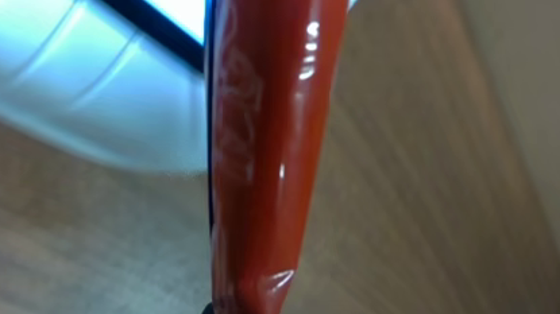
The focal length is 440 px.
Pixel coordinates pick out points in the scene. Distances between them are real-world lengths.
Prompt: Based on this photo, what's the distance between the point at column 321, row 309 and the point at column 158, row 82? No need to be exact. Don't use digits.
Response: Eighteen centimetres

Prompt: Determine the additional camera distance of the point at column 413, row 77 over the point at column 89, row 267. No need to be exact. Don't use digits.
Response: Eleven centimetres

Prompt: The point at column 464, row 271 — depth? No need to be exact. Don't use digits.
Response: Thirty-four centimetres

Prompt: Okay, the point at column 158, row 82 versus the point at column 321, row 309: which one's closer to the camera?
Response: The point at column 158, row 82

